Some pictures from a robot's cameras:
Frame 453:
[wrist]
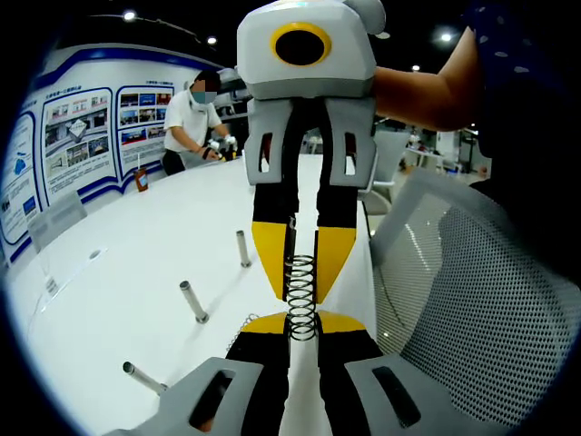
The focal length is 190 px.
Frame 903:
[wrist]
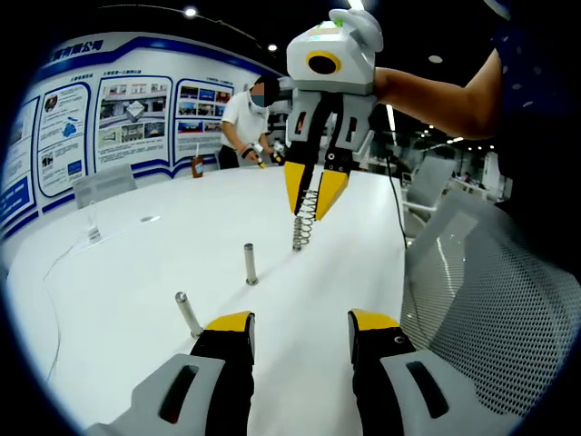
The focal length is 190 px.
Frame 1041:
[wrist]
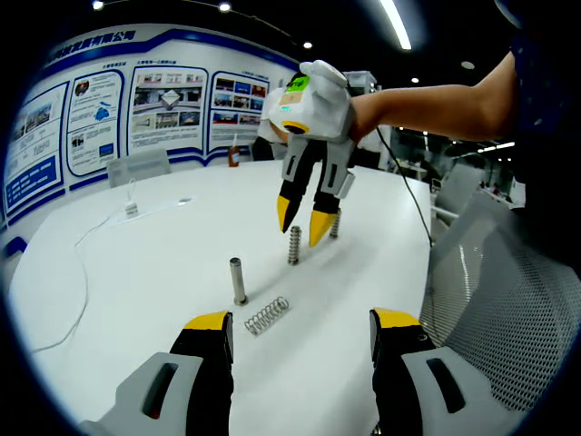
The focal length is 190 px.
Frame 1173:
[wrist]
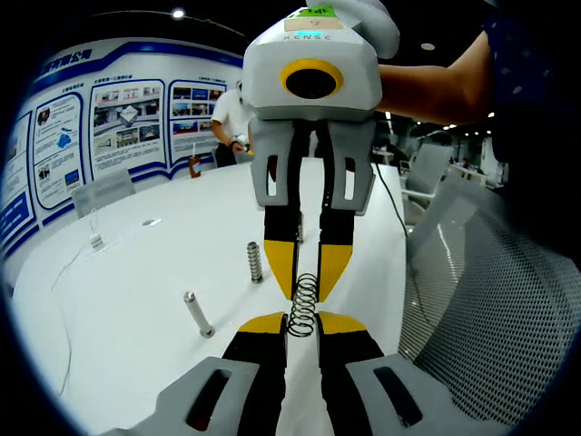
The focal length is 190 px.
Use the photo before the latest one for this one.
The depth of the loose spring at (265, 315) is 18.1 centimetres.
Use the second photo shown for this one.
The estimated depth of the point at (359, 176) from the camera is 126.0 centimetres.
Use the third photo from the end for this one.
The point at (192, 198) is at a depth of 59.7 centimetres.
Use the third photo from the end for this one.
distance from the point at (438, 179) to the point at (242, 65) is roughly 308.9 centimetres
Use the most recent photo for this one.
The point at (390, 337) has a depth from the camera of 16.2 centimetres.
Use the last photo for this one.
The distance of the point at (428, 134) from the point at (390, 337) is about 500.6 centimetres.
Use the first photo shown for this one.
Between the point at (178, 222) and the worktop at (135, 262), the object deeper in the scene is the point at (178, 222).
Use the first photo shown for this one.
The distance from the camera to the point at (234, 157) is 144.1 centimetres.
